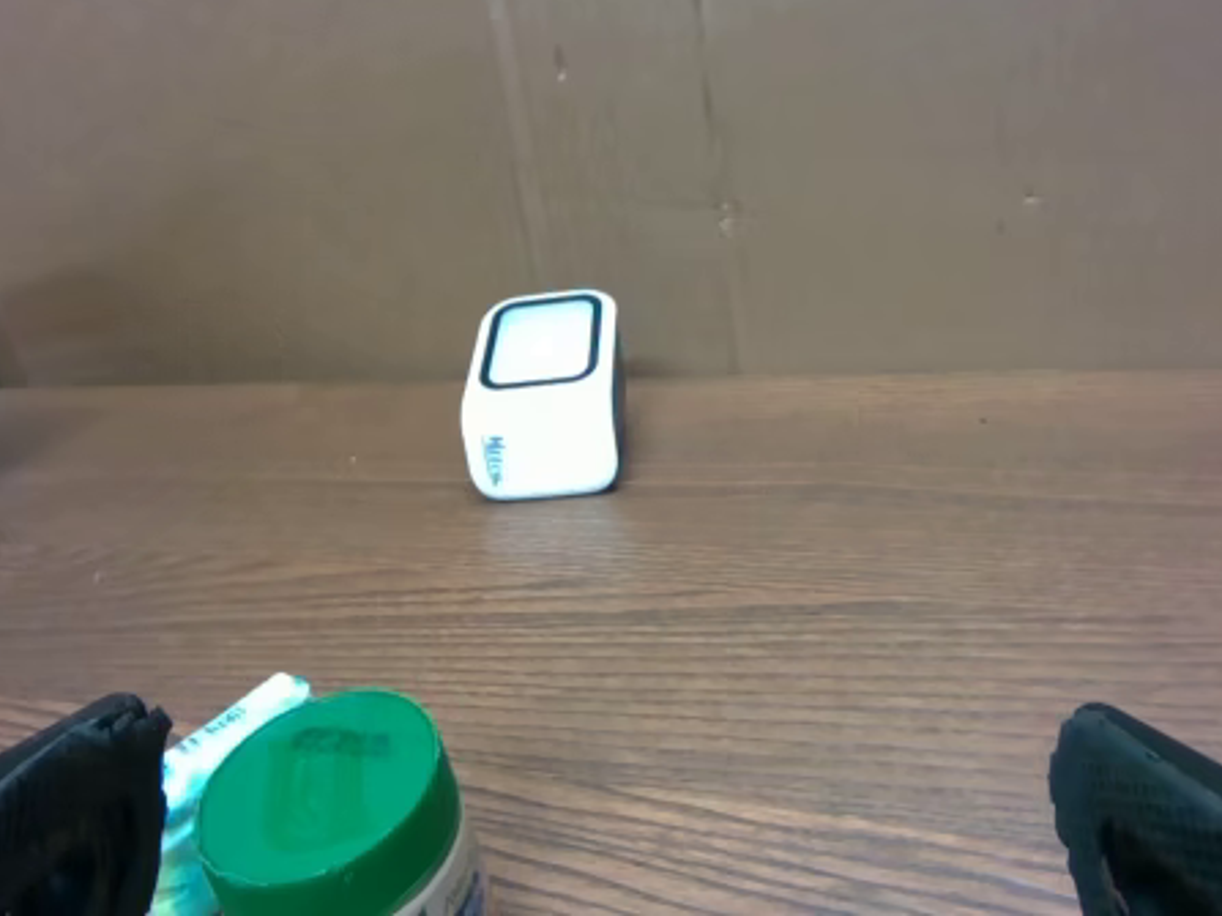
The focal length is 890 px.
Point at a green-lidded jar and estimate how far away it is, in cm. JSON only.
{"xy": [332, 832], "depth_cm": 22.0}
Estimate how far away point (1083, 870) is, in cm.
9.0
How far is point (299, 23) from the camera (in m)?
0.644
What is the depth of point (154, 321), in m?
0.840
